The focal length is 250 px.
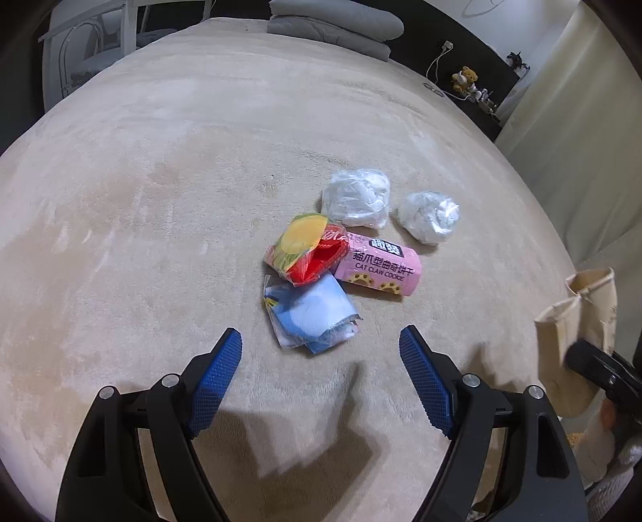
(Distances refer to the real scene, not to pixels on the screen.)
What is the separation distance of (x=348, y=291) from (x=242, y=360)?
0.085 metres

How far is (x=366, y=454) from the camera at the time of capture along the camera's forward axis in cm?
12.8

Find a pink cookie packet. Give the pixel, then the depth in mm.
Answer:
(379,266), 159 mm

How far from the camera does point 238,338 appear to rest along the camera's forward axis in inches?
4.51

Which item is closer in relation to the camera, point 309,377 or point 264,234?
point 309,377

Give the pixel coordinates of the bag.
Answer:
[573,333]

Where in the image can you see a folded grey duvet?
(334,20)

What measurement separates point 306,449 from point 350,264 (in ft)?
0.391

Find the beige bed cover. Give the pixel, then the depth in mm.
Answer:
(152, 192), 153 mm

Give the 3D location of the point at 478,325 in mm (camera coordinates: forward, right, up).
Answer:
(190, 143, -53)

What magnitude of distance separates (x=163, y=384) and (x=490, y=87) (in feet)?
8.086

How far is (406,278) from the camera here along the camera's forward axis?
0.165 metres

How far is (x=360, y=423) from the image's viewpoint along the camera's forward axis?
0.450 ft

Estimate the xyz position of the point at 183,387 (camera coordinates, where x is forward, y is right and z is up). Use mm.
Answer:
(69, -48, -41)

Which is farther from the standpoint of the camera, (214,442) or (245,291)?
(245,291)

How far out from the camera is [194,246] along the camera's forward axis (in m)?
0.151

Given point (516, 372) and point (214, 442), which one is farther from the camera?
point (516, 372)

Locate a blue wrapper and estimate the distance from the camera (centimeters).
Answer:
(311, 315), 13.3 centimeters

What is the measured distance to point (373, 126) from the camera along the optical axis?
315mm

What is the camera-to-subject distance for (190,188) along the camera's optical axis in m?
0.165

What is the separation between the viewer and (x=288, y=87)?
30.9 centimetres

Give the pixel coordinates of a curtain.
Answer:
(573, 133)

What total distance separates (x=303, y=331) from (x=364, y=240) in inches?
2.83
